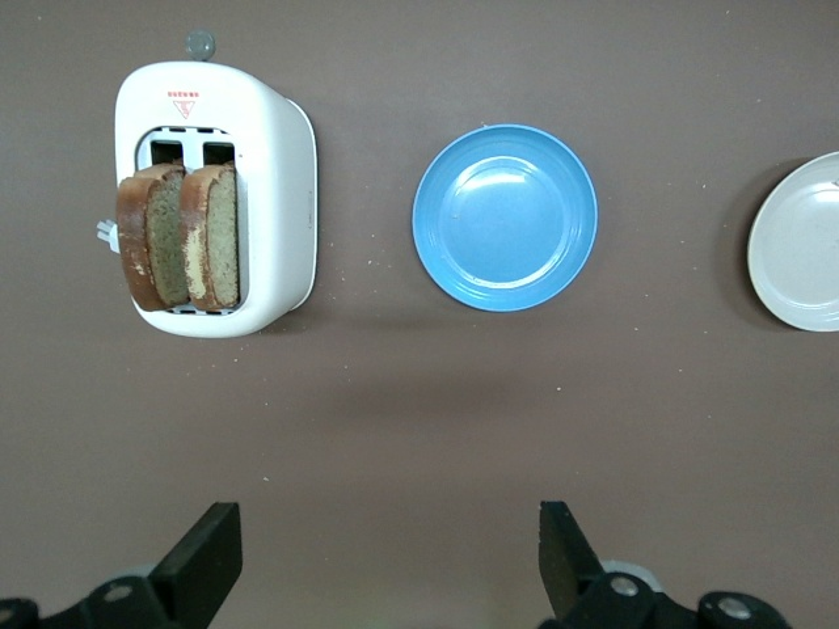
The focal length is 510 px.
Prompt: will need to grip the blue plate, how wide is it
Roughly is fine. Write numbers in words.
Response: One hundred ninety-six millimetres

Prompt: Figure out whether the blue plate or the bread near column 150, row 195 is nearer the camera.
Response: The bread

